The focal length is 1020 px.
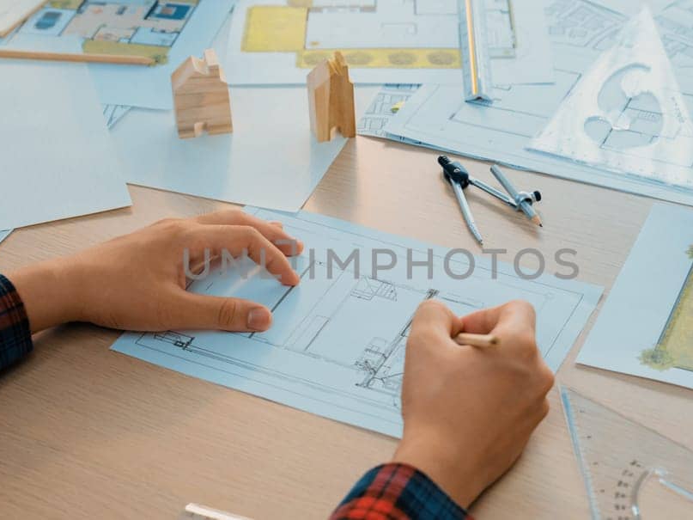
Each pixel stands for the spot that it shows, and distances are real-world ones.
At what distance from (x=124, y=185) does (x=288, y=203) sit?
18cm

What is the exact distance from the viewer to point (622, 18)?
4.16 feet

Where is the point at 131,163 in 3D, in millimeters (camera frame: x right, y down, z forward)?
(-229, -103, 1096)

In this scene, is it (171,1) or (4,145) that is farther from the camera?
(171,1)

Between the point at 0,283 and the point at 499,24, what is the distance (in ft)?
2.33

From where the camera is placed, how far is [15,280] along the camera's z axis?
0.87 m

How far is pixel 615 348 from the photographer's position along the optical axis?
0.84 meters

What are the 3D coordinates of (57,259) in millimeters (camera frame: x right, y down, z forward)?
(-256, -1, 910)

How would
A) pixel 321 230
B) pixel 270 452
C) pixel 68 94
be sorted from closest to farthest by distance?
1. pixel 270 452
2. pixel 321 230
3. pixel 68 94

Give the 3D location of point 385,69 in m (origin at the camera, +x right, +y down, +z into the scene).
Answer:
(0.05, -0.23, 1.21)

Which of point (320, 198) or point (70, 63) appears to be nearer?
point (320, 198)

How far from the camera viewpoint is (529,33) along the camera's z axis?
4.11 feet

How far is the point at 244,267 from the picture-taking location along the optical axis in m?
0.95

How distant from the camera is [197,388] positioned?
826 millimetres

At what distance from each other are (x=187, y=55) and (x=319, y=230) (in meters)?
0.39

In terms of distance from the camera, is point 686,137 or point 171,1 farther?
point 171,1

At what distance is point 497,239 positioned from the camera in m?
0.96

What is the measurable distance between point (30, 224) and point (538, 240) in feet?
1.64

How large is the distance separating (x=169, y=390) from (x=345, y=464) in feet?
0.54

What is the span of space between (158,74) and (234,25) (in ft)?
0.45

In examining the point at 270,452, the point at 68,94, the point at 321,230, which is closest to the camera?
the point at 270,452

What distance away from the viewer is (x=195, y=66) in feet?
3.57

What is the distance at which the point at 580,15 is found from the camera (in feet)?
4.21
